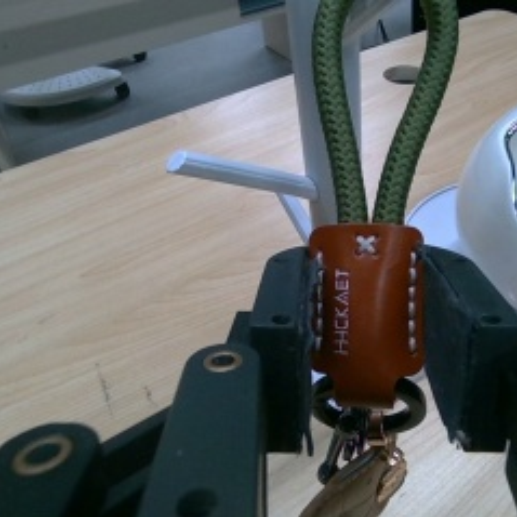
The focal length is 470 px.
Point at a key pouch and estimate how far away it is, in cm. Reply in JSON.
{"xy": [366, 297], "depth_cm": 9.5}
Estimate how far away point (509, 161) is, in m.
0.22
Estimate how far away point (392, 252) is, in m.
0.10
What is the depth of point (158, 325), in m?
0.29
